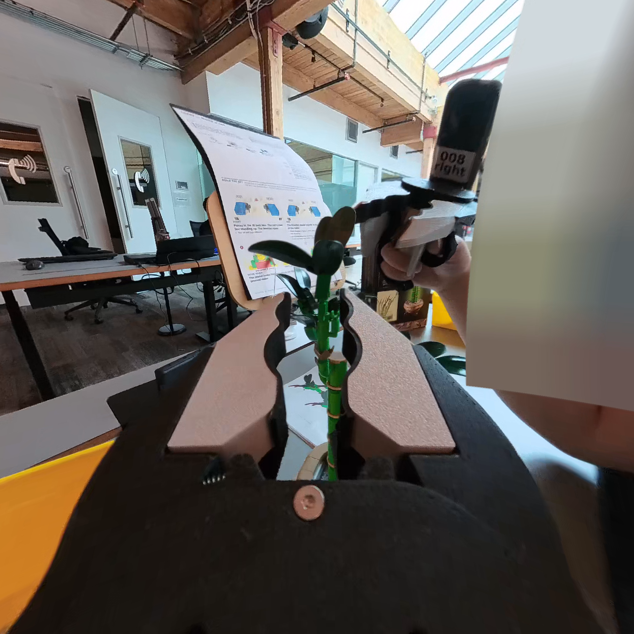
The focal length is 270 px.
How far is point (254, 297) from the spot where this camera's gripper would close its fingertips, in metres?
0.374

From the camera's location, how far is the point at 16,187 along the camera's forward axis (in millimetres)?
2988

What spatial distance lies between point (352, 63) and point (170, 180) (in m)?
3.185

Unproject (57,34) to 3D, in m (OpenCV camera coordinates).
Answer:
(-2.870, -3.125, 2.939)

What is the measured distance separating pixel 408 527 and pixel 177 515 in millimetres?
41

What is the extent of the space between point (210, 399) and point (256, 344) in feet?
0.084

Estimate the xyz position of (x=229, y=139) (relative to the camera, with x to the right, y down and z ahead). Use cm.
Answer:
(-18.2, -37.1, 55.6)

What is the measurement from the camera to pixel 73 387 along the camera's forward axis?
167.1 centimetres

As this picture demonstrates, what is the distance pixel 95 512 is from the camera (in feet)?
0.172

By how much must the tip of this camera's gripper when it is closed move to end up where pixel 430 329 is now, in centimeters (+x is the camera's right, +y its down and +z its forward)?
(32.0, 5.0, 59.7)

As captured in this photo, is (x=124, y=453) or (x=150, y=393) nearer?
(x=124, y=453)

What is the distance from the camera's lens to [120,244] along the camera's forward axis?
378.9 centimetres

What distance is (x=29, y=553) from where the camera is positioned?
21.3cm

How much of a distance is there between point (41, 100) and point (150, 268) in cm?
343.4

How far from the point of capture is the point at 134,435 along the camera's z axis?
6.6cm

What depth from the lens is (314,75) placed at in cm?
467.2

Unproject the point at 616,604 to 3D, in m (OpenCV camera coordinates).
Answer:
(0.234, 0.225, 0.208)

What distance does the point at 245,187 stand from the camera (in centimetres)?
52.7

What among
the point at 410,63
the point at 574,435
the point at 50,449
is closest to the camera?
the point at 574,435

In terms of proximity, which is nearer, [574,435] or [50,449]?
[574,435]

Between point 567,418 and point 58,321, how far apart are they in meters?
3.881

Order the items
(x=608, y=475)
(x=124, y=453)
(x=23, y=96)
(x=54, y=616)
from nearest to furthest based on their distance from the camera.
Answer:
(x=54, y=616), (x=124, y=453), (x=608, y=475), (x=23, y=96)

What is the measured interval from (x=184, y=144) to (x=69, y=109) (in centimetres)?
132.5

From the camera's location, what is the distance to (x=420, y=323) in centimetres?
75.5

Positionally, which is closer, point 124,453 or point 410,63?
point 124,453

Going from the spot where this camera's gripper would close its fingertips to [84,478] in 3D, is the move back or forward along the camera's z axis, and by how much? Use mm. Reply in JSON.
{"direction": "forward", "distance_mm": 70}

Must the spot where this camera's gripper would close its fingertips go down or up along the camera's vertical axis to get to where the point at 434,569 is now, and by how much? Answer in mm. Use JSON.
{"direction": "down", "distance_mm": 54}
